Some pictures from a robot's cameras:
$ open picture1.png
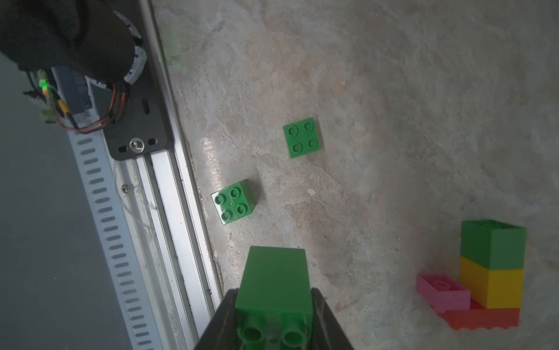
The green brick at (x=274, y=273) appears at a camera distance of 9.3 centimeters.
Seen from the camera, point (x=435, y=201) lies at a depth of 22.3 centimeters.
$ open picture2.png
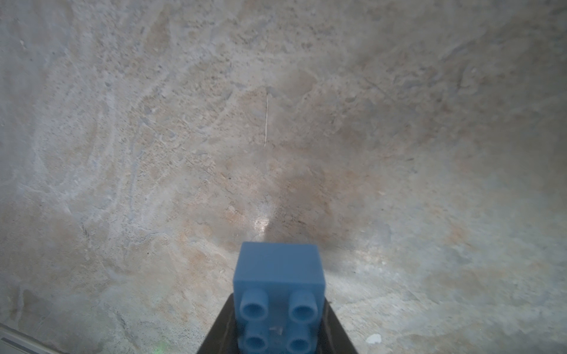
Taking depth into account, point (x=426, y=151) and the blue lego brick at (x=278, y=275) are 8.6 centimeters apart.
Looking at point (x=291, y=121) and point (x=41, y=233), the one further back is point (x=41, y=233).
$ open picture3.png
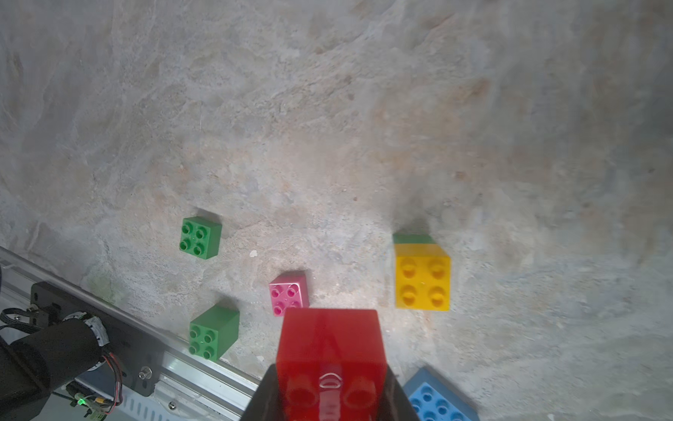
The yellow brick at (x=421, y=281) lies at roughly 15.7 centimeters from the camera.
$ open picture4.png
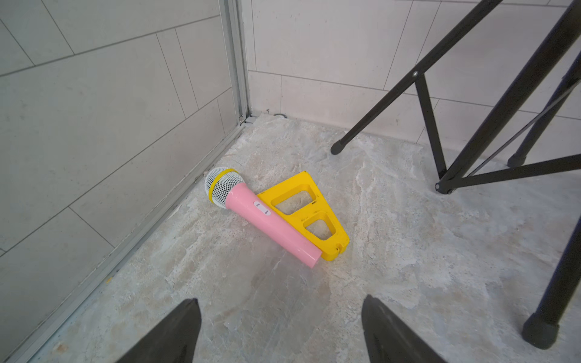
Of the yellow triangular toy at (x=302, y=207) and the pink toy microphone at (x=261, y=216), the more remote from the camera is the yellow triangular toy.
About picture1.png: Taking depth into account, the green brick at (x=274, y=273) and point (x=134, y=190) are 22.2 centimeters apart.
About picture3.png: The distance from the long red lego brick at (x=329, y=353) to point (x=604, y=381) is 28.0 centimeters.
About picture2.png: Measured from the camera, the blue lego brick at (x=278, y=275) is 7.5 centimeters away.
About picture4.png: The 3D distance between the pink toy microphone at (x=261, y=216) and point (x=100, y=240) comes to 22.0 centimeters.
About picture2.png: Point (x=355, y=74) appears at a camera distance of 9.3 centimeters.
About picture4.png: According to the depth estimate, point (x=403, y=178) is 32.0 centimeters from the camera.
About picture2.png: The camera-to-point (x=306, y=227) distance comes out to 11.6 centimeters.
